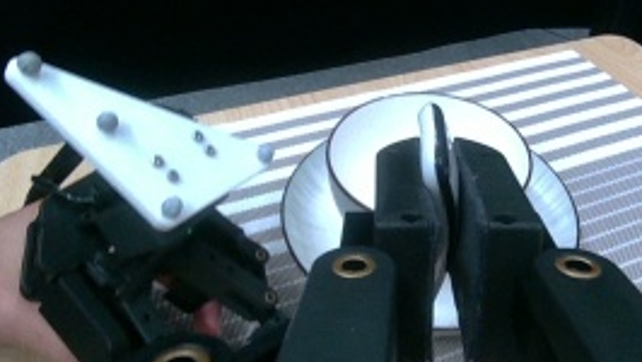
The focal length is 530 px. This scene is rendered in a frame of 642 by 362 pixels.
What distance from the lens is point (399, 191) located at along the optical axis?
8.7cm

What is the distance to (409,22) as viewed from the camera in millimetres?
1421

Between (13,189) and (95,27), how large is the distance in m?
0.935

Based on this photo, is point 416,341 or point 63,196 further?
point 63,196

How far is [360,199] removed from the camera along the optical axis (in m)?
0.282

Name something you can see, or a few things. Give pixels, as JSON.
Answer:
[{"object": "white spoon", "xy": [430, 146]}]

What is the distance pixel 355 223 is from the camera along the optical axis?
0.298ft

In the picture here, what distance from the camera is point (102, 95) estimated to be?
0.171m

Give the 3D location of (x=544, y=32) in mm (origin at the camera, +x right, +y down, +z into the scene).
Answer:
(678, -451, 1509)

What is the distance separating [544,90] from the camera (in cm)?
45.6

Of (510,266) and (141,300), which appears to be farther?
(141,300)

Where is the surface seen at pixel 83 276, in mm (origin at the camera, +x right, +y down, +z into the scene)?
(-84, 34, 199)

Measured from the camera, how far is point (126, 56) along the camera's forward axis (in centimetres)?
128.4

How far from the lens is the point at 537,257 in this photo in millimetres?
74

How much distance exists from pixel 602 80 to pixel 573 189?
6.47 inches

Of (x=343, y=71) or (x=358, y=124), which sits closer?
(x=358, y=124)

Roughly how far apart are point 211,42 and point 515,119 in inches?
40.57

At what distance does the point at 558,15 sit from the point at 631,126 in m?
1.268
